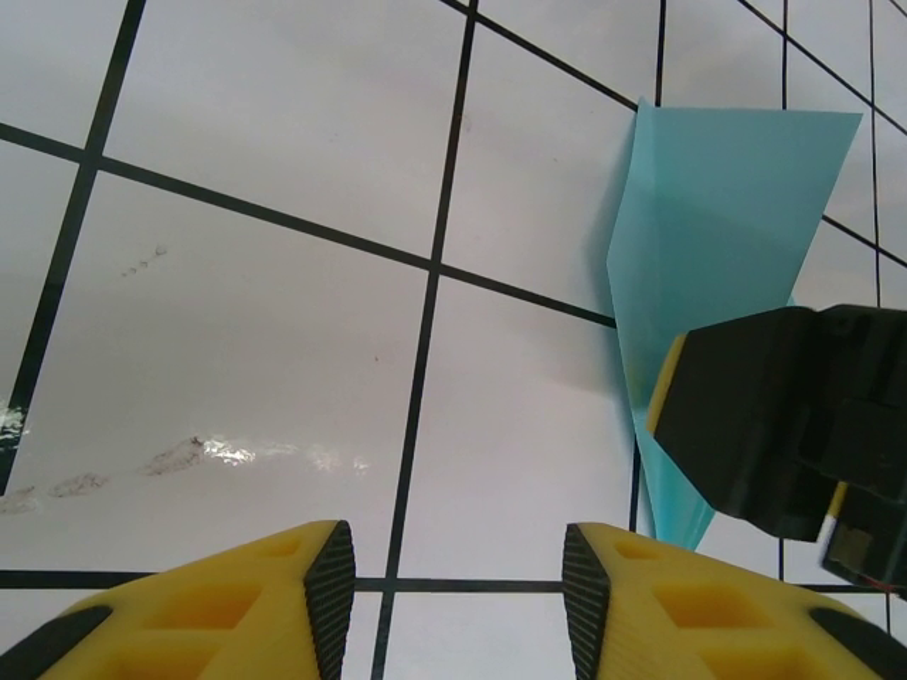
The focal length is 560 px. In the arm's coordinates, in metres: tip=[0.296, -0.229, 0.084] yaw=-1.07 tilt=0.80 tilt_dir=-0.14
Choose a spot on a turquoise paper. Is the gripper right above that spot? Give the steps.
Turquoise paper: at (729, 187)
Where the gripper would land: (315, 499)
Error right in the picture: about 0.166 m
Error up in the picture: about 0.121 m
Picture right, in the arm's axes = (cos(yaw), sin(yaw)) = (cos(-1.07), sin(-1.07)) = (0.480, -0.877)
Picture up, in the arm's axes = (-sin(yaw), cos(yaw)) = (0.877, 0.480)
Move = error right * picture right + error up * picture up = 0.166 * (0.480, -0.877) + 0.121 * (0.877, 0.480) = (0.186, -0.088) m
Goal = tip + move = (0.296, -0.229) + (0.186, -0.088) = (0.482, -0.317) m
Distance to move = sqrt(0.186^2 + (-0.088)^2) = 0.206 m
Lined up (within 0.02 m)? 0.206 >= 0.02, so no
